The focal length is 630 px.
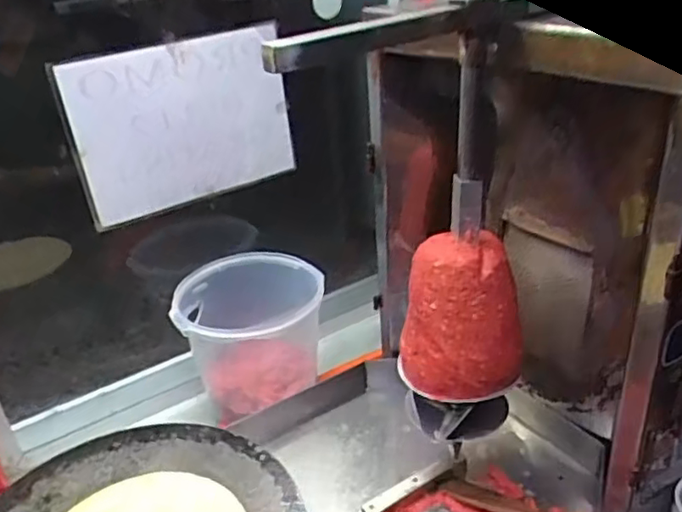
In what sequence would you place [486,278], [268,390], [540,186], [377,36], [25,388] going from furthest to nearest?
[25,388]
[268,390]
[540,186]
[486,278]
[377,36]

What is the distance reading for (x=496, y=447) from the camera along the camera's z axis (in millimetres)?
806

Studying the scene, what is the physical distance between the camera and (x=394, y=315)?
1.001 m

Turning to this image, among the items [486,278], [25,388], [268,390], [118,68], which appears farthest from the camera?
[25,388]

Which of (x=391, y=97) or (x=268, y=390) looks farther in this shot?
(x=268, y=390)

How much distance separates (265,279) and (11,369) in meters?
0.501

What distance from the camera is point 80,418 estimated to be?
0.942 meters

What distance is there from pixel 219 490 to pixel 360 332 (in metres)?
0.491

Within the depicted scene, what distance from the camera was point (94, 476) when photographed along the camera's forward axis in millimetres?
668

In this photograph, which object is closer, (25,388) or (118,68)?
(118,68)

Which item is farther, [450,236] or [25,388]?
[25,388]

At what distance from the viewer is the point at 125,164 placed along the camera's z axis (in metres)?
0.854

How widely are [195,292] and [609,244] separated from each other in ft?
1.854

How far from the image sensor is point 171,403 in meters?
0.963

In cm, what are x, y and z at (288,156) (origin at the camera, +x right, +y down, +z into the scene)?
(-7.6, -14.6, 92.3)

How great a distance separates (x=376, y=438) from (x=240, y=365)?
218mm

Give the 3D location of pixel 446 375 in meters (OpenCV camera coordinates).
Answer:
(0.106, 0.120, 0.631)

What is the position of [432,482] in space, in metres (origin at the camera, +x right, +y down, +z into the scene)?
(0.108, 0.269, 0.746)

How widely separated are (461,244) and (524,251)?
0.127 metres

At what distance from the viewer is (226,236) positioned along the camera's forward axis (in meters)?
1.136

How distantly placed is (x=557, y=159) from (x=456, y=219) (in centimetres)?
12.5

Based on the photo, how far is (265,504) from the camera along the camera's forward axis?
1.987 feet

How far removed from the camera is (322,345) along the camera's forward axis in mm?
1082
